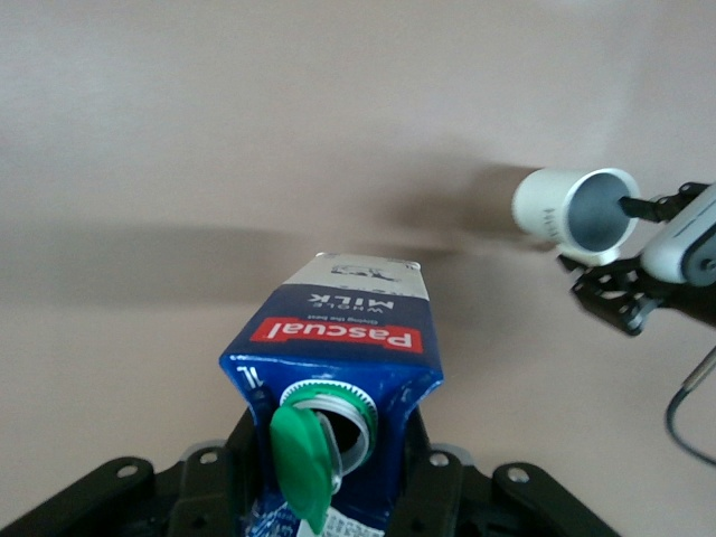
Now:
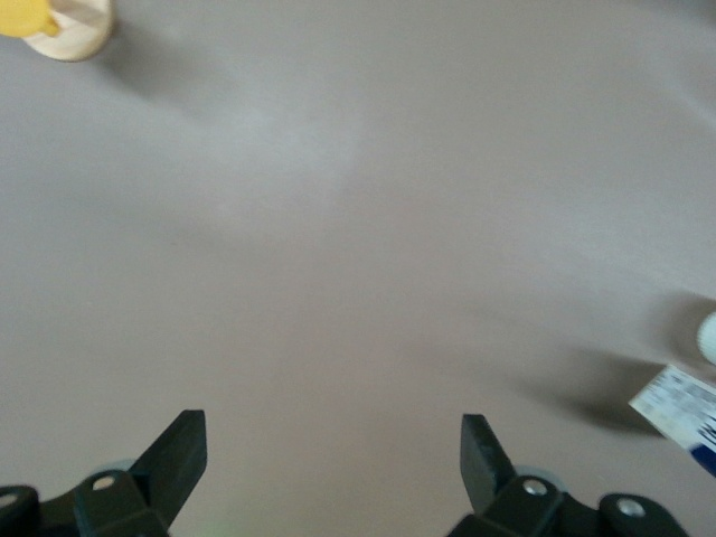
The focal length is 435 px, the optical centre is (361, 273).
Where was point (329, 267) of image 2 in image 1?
[71, 231]
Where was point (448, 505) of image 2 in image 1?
hidden
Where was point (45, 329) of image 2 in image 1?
out of view
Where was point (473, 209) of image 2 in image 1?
[235, 116]
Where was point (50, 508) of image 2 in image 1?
on the gripper
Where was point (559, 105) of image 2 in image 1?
out of view
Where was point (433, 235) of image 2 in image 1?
[195, 159]
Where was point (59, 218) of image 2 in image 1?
out of view
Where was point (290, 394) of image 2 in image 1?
[80, 398]
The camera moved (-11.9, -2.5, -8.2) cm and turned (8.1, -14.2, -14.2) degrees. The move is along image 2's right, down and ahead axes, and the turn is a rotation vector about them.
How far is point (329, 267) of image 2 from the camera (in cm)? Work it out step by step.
Match in image 1: (71, 231)
Lens distortion: small
With the camera's turn undone = (71, 231) rotated by (-8.1, 14.2, 14.2) degrees = (218, 245)
Disparity in x = 218 − 329 = -111 px
Pixels from centre = 218 − 361 = -143 px
Depth = (focal length × move right − pixels from centre × move ahead) / disparity = (435 × (-11.9) − (-143) × (-8.2)) / (-111) = (-5176.5 − 1172.6) / (-111) = -6349.1 / (-111) = 57.2 cm
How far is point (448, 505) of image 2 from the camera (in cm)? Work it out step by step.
Match in image 1: hidden, so can't triangulate
Depth ≈ 59.0 cm
